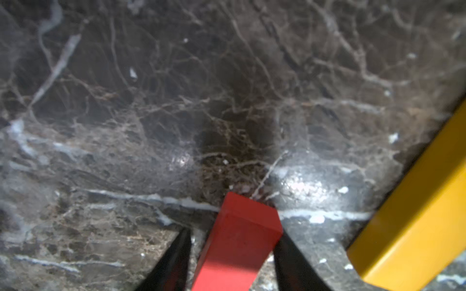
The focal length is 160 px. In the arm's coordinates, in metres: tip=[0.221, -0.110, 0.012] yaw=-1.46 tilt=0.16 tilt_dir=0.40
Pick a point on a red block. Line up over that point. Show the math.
Red block: pixel (237, 241)
Where the gripper would land: (229, 233)
Offset right in the picture: about 0.005 m
Offset up in the picture: about 0.009 m, ignoring height (the point only appears below the landing spot because of the viewpoint)
Picture right, in the arm's axes = (cos(yaw), sin(yaw)) = (cos(-1.46), sin(-1.46)) = (0.111, -0.994)
Picture up, in the arm's axes = (-sin(yaw), cos(yaw)) = (0.994, 0.111)
Move = offset right * picture right + offset up * picture up = 0.005 * (0.111, -0.994) + 0.009 * (0.994, 0.111) = (0.010, -0.004) m
Goal = tip + move = (0.221, -0.110) + (0.010, -0.004) = (0.231, -0.114) m
Length of the move = sqrt(0.010^2 + (-0.004)^2) = 0.011 m
Lined up to begin with (within 0.02 m)? 0.011 < 0.02, so yes
